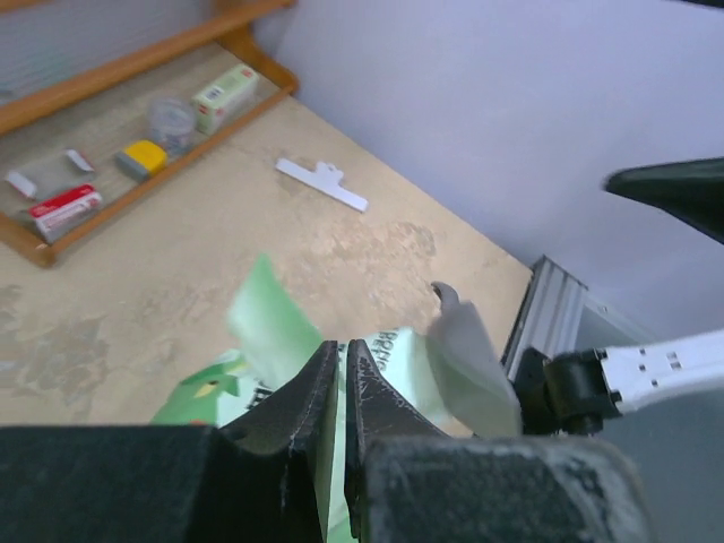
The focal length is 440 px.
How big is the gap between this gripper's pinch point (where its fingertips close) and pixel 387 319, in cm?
45.6

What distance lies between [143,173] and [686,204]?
1.861ft

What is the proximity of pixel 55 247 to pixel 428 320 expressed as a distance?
18.04 inches

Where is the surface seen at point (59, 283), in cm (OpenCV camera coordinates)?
(-33.2, 0.9, 46.9)

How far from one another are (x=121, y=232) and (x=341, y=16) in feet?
1.465

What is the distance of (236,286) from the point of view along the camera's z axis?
1.789ft

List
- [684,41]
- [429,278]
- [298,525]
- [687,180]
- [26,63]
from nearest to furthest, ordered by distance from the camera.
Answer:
1. [298,525]
2. [687,180]
3. [26,63]
4. [684,41]
5. [429,278]

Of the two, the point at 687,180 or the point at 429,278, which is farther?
the point at 429,278

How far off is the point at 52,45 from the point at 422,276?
51.7 cm

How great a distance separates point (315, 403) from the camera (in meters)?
0.092

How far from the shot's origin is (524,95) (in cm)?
61.4

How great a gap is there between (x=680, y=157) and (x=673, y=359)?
0.290 metres

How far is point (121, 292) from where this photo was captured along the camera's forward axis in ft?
1.606

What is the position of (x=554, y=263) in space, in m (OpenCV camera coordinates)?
(0.333, -0.022, 0.780)

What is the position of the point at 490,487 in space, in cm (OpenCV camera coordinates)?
(0.9, 1.5, 3.1)

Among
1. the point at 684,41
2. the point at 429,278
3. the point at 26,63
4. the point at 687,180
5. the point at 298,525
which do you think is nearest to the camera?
the point at 298,525

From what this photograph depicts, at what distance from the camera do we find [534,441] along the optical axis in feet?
0.111

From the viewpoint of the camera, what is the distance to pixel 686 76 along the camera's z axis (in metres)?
0.514

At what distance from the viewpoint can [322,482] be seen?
0.328ft

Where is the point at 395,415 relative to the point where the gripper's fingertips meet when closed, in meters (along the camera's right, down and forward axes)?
(0.013, 0.002, -0.064)

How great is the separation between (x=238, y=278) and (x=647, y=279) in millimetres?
643

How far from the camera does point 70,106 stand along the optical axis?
22.86 inches

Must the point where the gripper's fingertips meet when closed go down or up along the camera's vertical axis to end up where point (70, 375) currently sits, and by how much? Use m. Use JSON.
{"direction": "down", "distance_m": 0.074}

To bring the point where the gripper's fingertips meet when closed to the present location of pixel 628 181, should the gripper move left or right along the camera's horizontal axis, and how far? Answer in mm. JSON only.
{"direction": "right", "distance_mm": 108}

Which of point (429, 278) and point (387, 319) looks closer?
point (387, 319)

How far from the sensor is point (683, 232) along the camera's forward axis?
2.086ft

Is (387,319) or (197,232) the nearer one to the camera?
(197,232)
